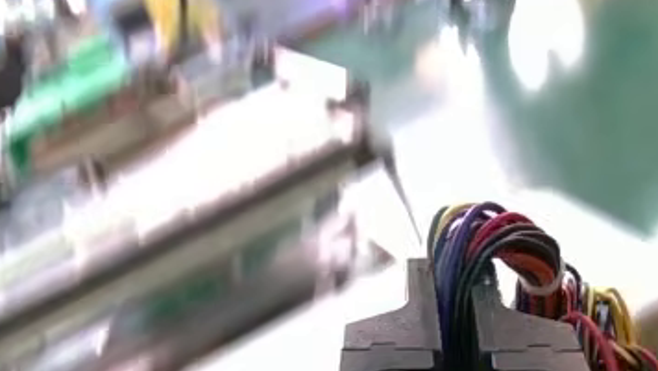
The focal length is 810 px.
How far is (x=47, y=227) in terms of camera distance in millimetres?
1514

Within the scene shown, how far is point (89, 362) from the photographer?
6.416ft

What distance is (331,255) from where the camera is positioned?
6.269ft

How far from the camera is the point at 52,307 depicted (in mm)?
1291

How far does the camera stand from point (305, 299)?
5.872 ft

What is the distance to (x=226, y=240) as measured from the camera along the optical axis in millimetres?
1338

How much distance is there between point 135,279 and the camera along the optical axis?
1315mm

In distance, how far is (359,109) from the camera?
1390 mm

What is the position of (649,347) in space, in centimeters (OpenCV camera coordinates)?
(13.5, 6.8, 32.3)

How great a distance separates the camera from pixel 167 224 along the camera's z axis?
51.61 inches

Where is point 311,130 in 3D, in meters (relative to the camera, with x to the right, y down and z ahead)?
(-0.027, -0.092, 1.415)
